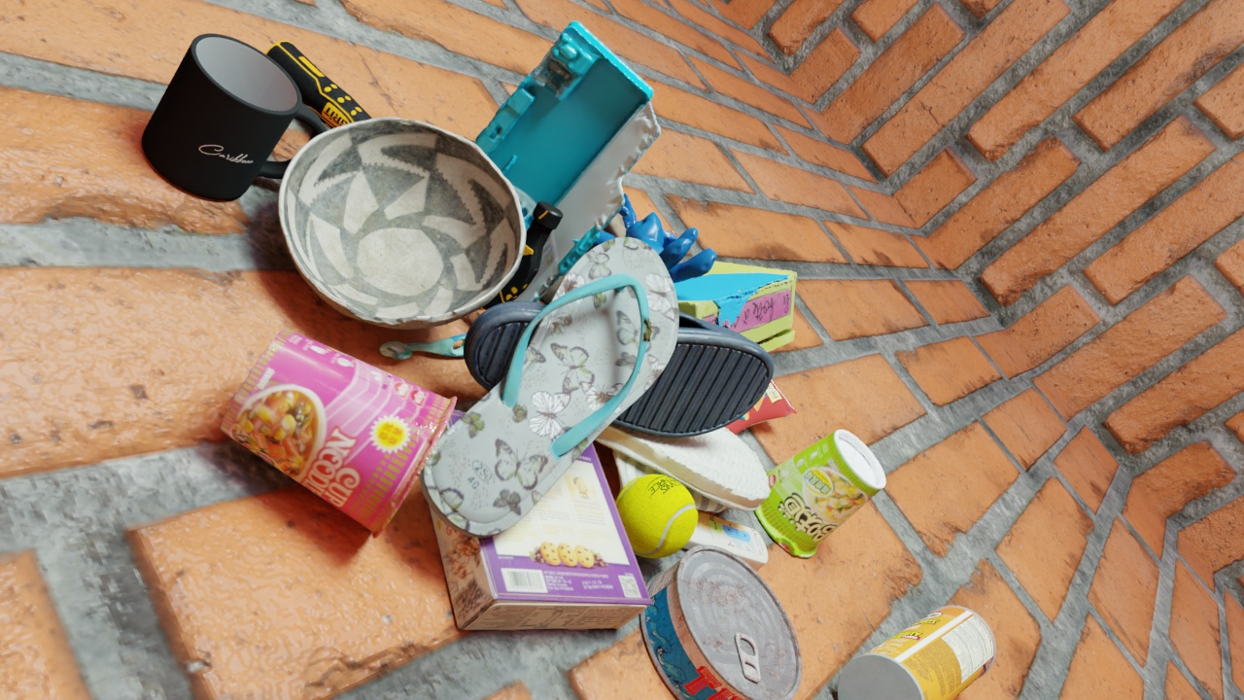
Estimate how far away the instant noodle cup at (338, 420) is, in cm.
52.9
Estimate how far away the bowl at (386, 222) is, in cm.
68.3
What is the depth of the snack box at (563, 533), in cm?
62.4
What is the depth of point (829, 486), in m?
0.843
